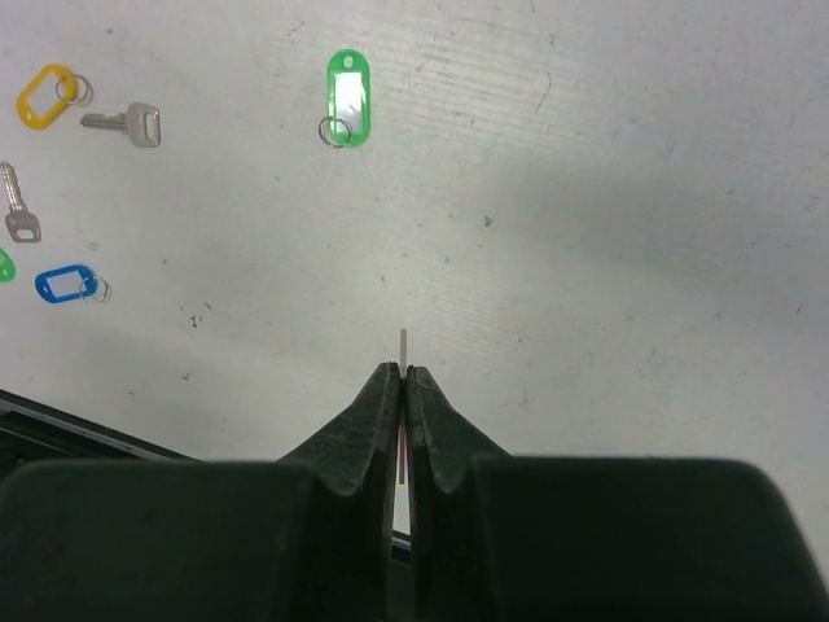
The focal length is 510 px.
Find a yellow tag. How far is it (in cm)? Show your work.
Position in the image: (27, 113)
Opposite edges: (31, 81), (61, 112)
Span in the image = sqrt((61 - 31)^2 + (112 - 81)^2) = 43 px
Actual span: about 2.4 cm
Depth = focal length * actual span / span in the image = 510 * 2.4 / 43 = 28.5 cm
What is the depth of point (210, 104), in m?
0.287
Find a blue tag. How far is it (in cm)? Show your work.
Position in the image: (68, 284)
Opposite edges: (62, 267), (69, 300)
Span in the image = sqrt((69 - 62)^2 + (300 - 267)^2) = 34 px
Actual span: about 2.3 cm
Depth = focal length * actual span / span in the image = 510 * 2.3 / 34 = 34.5 cm
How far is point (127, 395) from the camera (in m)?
0.364
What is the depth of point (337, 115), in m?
0.275
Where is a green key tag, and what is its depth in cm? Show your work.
Position in the image: (350, 91)
Opposite edges: (348, 49), (348, 145)
Span in the image = 145 - 49 = 96 px
Actual span: about 4.8 cm
Depth = focal length * actual span / span in the image = 510 * 4.8 / 96 = 25.5 cm
